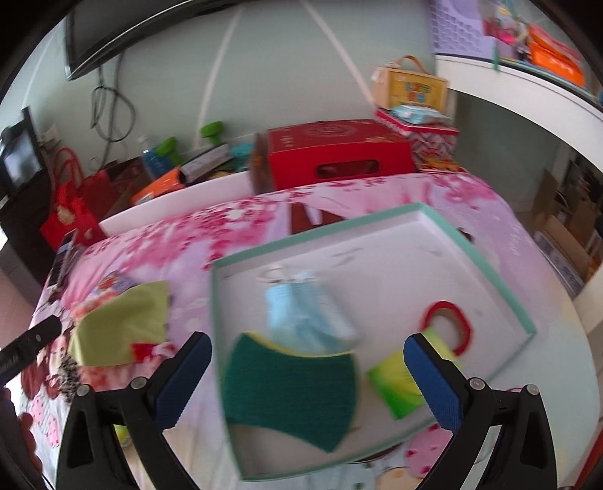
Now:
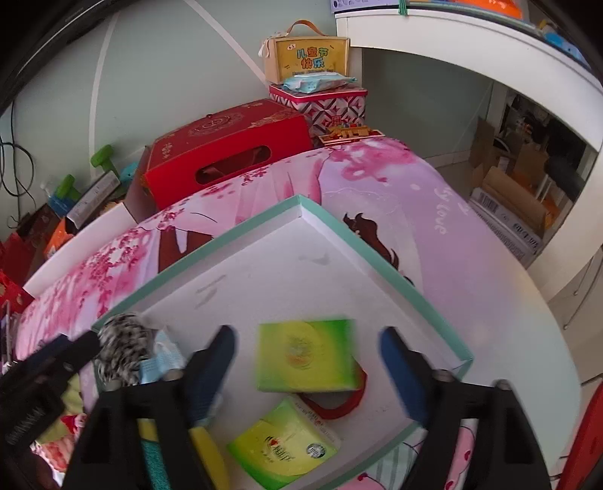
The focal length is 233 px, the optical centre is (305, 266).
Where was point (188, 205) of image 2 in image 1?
[316, 190]
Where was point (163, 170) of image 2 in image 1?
[287, 157]
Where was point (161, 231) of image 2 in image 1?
[291, 204]
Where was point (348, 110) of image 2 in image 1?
[442, 145]
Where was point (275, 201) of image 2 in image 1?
[396, 205]
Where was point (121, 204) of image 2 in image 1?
[242, 173]
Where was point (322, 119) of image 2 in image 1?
[420, 149]
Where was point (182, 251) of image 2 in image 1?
[315, 223]
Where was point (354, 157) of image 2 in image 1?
[452, 186]
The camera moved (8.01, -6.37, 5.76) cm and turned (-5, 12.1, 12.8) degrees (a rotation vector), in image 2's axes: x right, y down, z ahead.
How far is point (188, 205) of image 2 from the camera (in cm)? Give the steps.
In image 1: (316, 190)
Lens distortion: too large to triangulate
Estimated depth ≈ 30.6 cm
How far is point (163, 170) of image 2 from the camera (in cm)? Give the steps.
In image 1: (287, 157)
Lens distortion: too large to triangulate
Estimated depth ≈ 33.9 cm
